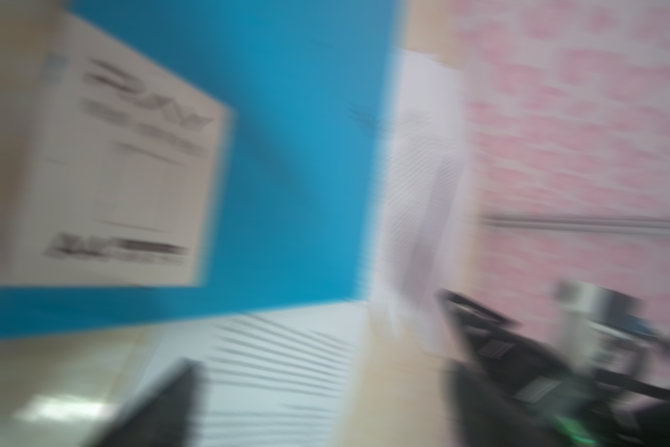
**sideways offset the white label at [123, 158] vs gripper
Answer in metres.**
0.071 meters to the left

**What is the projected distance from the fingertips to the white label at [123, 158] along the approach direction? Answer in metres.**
approximately 0.034 meters

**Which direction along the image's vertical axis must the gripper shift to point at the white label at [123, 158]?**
up

